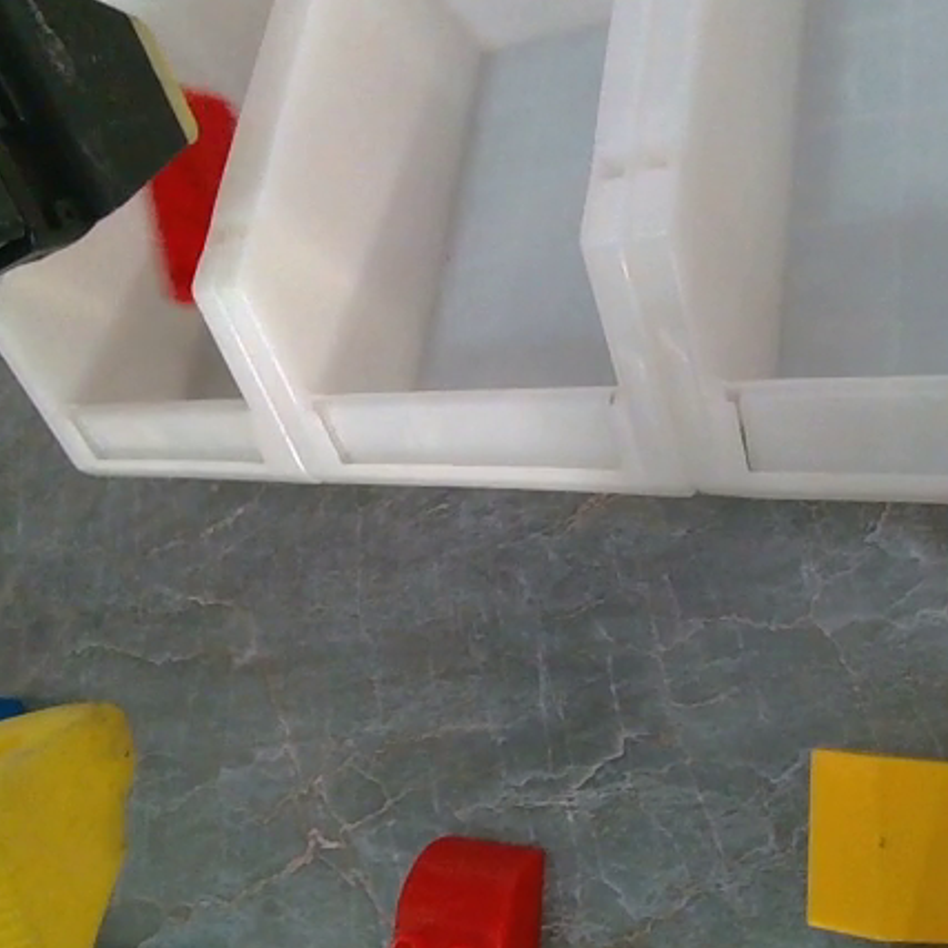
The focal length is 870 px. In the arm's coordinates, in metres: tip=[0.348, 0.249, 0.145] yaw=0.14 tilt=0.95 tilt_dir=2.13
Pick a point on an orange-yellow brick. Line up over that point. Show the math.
Orange-yellow brick: at (893, 846)
Spot straight below the gripper: (813, 757)
Gap right in the picture: about 0.013 m
Gap up in the picture: about -0.016 m
Picture right, in the arm's axes = (cos(yaw), sin(yaw)) = (cos(0.14), sin(0.14)) = (0.990, 0.140)
Picture up, in the arm's axes = (-sin(yaw), cos(yaw)) = (-0.140, 0.990)
Move = gap right * picture right + gap up * picture up = 0.013 * (0.990, 0.140) + (-0.016) * (-0.140, 0.990) = (0.015, -0.014) m
Target = tip + move = (0.348, 0.249) + (0.015, -0.014) = (0.363, 0.235) m
Length of the move = sqrt(0.015^2 + (-0.014)^2) = 0.021 m
Lined up already (within 0.02 m)? 0.021 >= 0.02, so no
